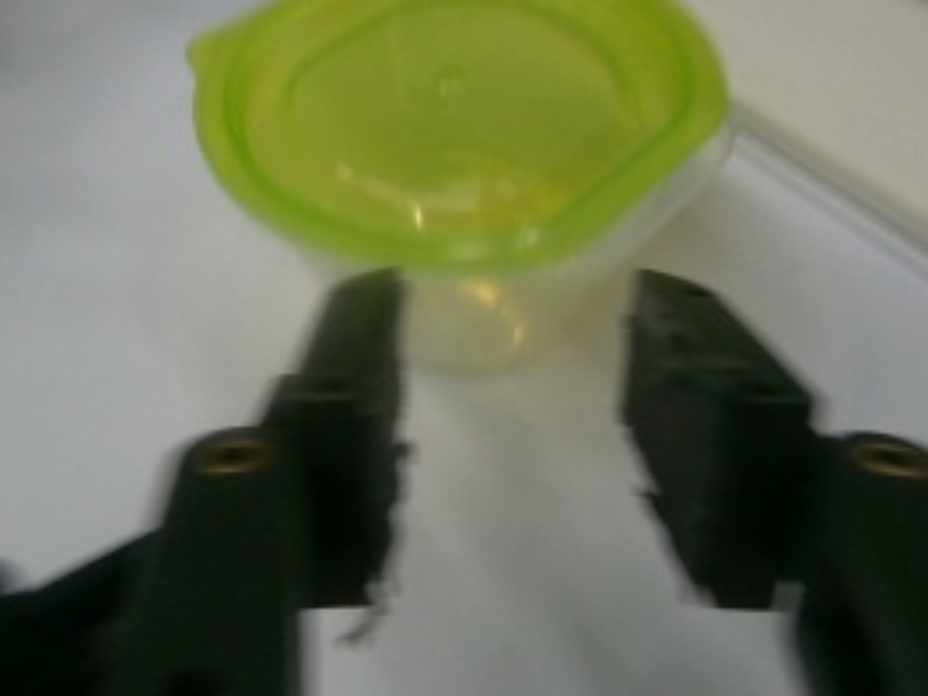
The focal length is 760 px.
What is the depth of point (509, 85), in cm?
17.5
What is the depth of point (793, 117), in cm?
21.0
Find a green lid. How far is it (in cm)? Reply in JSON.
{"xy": [453, 103], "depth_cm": 17.7}
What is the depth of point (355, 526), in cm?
8.0
